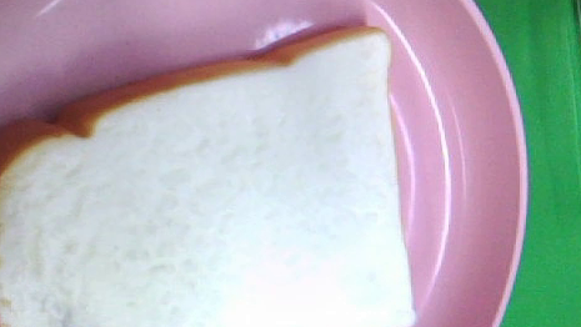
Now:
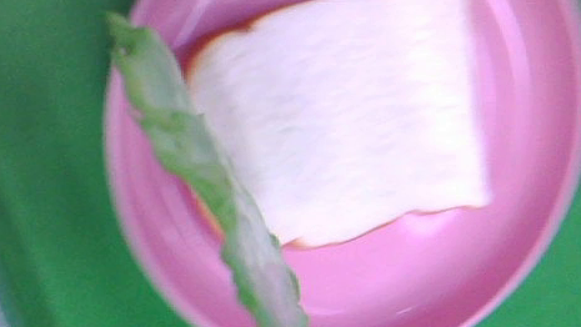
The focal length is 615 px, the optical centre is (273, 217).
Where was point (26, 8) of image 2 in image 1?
out of view
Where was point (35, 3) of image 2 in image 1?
out of view
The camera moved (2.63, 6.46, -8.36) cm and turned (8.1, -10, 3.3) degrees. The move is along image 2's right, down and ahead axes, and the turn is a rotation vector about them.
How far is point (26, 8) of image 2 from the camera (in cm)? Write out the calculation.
Match in image 1: out of view, so can't triangulate
Estimated depth ≈ 26.3 cm
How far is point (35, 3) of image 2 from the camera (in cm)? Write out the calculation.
Match in image 1: out of view, so can't triangulate
Estimated depth ≈ 26.3 cm
